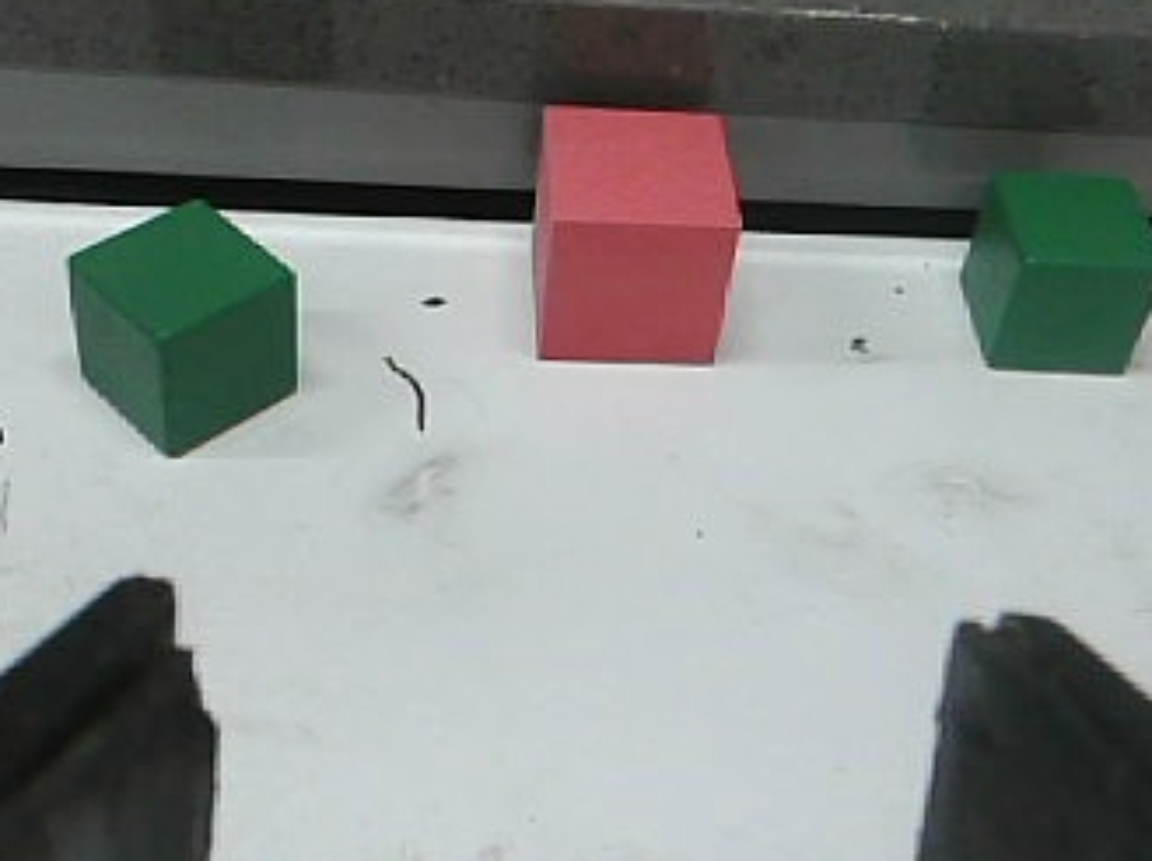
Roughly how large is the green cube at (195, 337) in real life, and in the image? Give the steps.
Physical size ≈ 6.5 cm
Edges: (135, 228), (240, 418)
Size in the image = √((240 − 135)² + (418 − 228)²) = 217 px
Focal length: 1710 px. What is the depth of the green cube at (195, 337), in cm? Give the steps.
Distance = focal length × physical size / size in the image = 1710 × 6.5 / 217 = 51.2 cm
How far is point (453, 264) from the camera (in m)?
0.596
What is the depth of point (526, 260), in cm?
60.2
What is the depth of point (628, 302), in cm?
54.8
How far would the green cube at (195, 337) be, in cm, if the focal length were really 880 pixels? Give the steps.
Distance = focal length × physical size / size in the image = 880 × 6.5 / 217 = 26.4 cm
